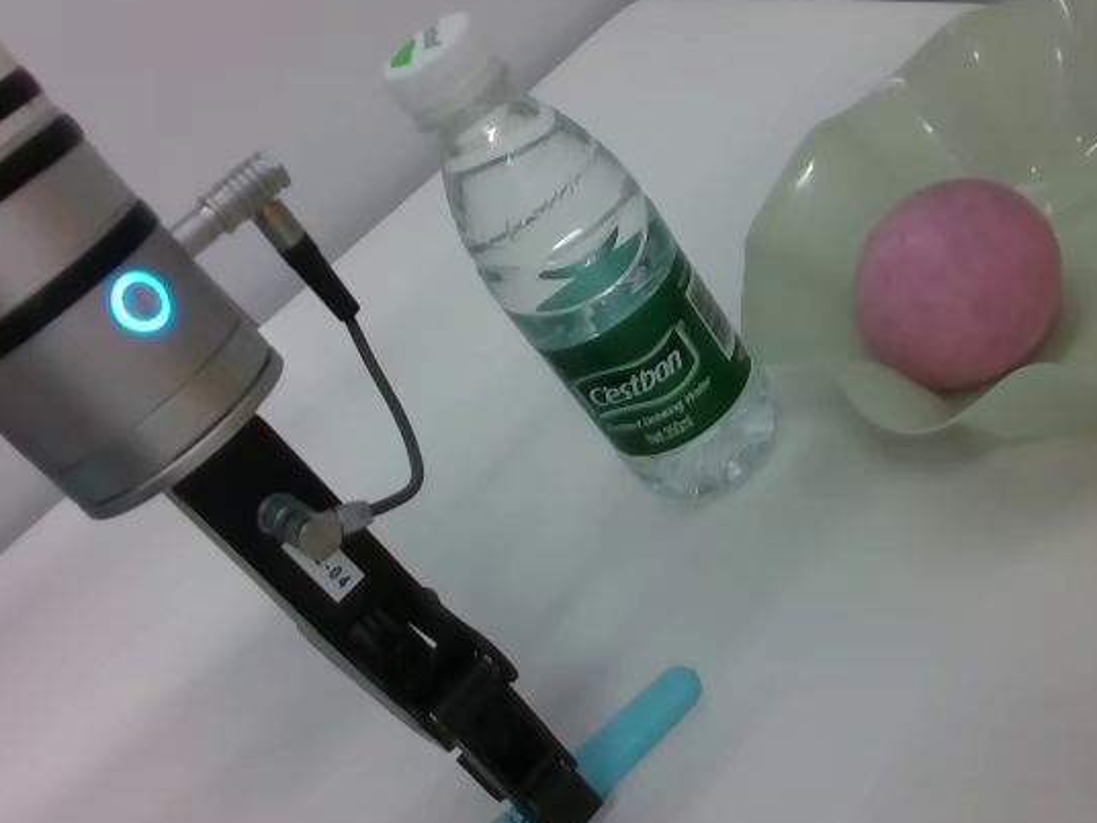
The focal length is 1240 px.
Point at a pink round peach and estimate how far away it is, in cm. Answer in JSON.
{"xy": [960, 279], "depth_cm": 37.0}
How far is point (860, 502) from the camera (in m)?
0.398
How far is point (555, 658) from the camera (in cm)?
42.2
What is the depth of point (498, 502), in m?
0.506
